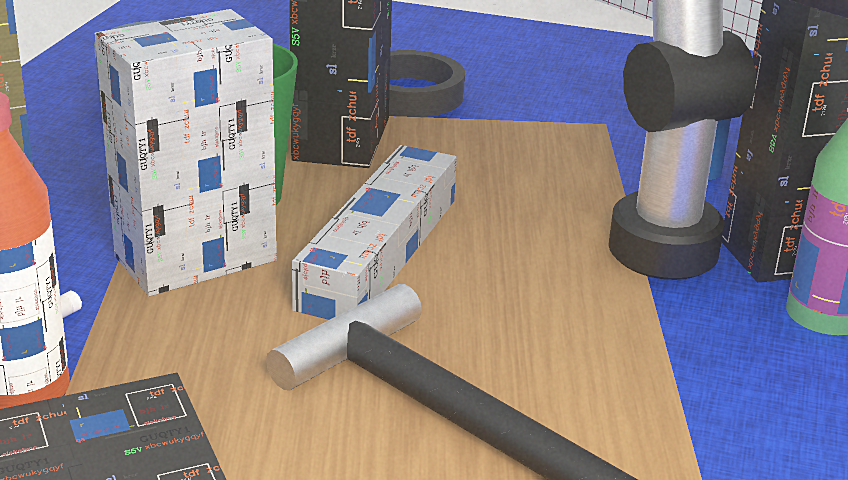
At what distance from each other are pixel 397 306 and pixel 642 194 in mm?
205

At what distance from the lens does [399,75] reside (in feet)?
4.041

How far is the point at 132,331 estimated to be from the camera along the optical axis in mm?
852

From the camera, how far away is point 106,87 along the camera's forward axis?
854 mm

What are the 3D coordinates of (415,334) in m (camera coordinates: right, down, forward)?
(-0.006, 0.062, 0.862)

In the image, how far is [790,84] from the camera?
2.850ft

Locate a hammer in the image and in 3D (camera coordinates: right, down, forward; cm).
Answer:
(430, 385), at (0.4, 8.6, 77.8)

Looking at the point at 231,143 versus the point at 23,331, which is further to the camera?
the point at 231,143

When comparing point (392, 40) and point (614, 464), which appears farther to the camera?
point (392, 40)

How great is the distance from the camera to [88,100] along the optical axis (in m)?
1.164

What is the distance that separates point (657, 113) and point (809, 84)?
99 millimetres

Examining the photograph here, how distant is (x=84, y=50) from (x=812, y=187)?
0.718 m

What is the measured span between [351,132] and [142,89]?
10.33 inches

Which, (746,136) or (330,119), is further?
(330,119)

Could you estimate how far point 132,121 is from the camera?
827mm

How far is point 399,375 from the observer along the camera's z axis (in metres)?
0.791

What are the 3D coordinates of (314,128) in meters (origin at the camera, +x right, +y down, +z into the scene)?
(-0.087, -0.089, 1.054)

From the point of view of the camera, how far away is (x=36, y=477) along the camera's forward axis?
28.05 inches
